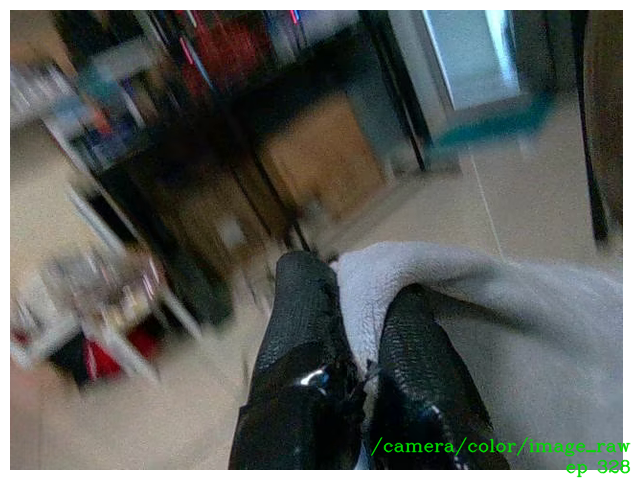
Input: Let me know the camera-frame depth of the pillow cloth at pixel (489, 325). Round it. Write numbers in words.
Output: four inches
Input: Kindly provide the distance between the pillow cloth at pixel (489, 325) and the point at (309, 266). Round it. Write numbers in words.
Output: two inches
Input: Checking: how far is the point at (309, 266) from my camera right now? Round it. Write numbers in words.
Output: three inches
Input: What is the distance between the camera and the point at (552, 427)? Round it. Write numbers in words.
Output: four inches
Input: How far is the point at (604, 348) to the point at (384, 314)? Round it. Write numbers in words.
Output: three inches
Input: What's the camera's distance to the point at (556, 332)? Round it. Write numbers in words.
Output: four inches
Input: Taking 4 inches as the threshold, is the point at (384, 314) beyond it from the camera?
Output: no
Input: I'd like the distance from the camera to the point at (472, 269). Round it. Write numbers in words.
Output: three inches
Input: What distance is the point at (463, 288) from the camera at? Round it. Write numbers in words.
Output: three inches
